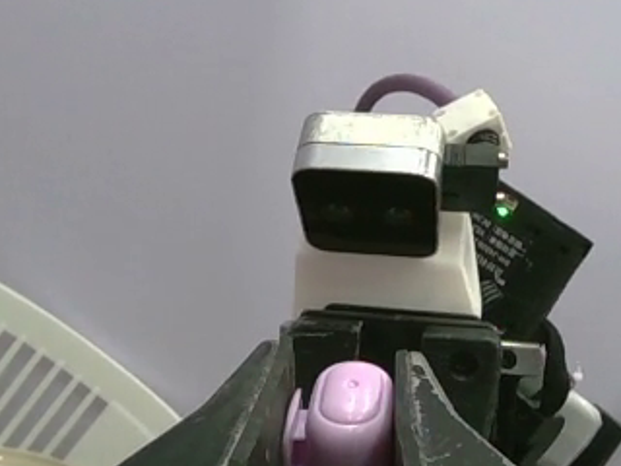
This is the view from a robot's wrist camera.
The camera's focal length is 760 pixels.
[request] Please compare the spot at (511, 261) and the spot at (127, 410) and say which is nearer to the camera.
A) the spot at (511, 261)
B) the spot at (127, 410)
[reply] A
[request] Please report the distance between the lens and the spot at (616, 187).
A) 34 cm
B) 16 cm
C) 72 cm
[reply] C
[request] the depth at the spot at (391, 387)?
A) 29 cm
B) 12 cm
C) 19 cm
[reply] B
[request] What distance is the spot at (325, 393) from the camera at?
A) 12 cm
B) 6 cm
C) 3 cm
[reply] A
